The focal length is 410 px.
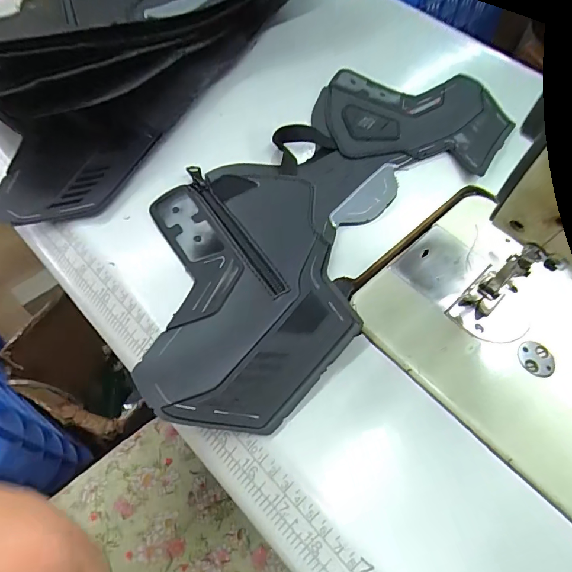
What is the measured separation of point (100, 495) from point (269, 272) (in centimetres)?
25.8

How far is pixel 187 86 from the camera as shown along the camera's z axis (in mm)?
375

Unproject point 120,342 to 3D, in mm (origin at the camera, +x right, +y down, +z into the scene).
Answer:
(-111, 38, 276)

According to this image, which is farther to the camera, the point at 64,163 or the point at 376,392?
the point at 64,163

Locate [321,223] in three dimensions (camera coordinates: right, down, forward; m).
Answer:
(0.027, -0.048, 0.313)

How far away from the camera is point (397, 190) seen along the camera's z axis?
1.136ft

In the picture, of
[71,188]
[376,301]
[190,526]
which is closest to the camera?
[376,301]

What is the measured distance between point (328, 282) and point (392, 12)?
1.927ft

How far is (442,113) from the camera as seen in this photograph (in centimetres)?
41.4

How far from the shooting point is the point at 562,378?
0.881ft

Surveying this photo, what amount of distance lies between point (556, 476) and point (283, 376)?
167 millimetres

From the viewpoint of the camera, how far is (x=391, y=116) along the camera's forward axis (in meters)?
0.41

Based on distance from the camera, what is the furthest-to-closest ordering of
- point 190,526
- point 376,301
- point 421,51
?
point 421,51 → point 190,526 → point 376,301

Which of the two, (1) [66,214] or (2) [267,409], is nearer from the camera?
(2) [267,409]

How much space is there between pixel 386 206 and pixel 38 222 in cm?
26.5

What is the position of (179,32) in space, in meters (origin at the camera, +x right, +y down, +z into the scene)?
(-0.098, -0.233, 0.378)

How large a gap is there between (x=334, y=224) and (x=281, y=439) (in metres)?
0.16

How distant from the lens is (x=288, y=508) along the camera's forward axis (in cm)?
22.7

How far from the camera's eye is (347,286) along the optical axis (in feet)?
0.97

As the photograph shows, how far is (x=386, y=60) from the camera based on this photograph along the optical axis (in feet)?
2.33

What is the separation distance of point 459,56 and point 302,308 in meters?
0.76

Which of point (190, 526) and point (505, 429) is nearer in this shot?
point (505, 429)

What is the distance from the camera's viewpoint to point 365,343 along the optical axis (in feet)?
0.89
